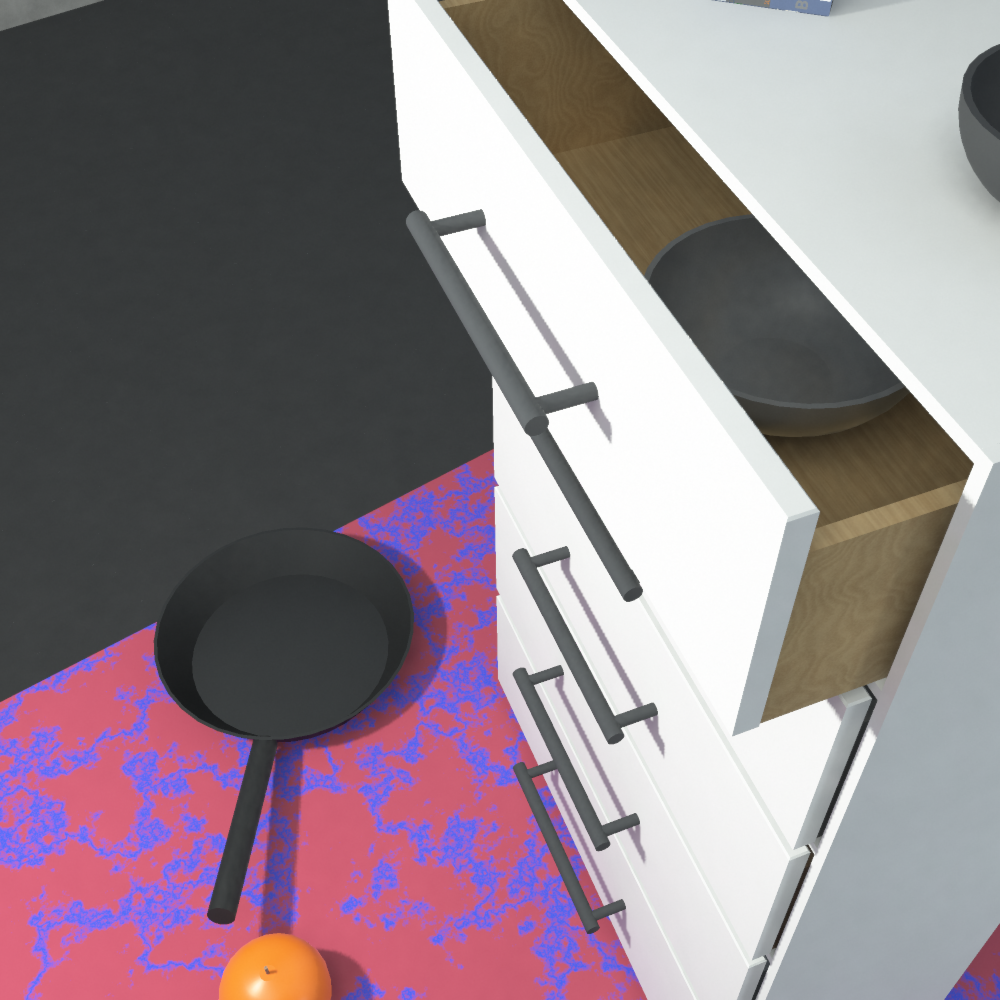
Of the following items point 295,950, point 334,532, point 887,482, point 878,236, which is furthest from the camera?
point 334,532

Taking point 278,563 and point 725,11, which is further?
point 278,563

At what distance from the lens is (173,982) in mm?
979

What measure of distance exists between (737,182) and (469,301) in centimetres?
12.6

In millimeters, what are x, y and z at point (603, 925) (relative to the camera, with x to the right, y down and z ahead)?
(84, 345, 1006)

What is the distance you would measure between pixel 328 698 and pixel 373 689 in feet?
0.138

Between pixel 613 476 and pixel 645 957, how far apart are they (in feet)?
1.775

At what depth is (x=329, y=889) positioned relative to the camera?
3.374 ft

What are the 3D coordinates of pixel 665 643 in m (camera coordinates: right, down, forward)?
(0.092, 0.079, 0.686)

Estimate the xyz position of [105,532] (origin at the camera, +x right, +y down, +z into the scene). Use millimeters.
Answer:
(-676, 56, 2125)

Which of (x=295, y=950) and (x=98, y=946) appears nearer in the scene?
(x=295, y=950)

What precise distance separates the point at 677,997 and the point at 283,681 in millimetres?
471

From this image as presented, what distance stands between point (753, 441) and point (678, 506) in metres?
0.064

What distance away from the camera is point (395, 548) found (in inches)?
49.93

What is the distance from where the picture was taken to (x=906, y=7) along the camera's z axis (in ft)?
1.880

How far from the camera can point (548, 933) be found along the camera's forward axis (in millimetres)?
1002

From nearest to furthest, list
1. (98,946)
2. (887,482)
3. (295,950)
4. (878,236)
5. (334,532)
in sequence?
(878,236) < (887,482) < (295,950) < (98,946) < (334,532)

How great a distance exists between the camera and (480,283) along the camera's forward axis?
2.060 ft

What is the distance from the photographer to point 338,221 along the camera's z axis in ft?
8.871

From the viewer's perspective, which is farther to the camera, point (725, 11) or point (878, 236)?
point (725, 11)

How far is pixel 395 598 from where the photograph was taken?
3.898 feet

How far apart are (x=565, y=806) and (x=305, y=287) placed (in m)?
1.731

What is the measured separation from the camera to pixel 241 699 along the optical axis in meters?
1.146
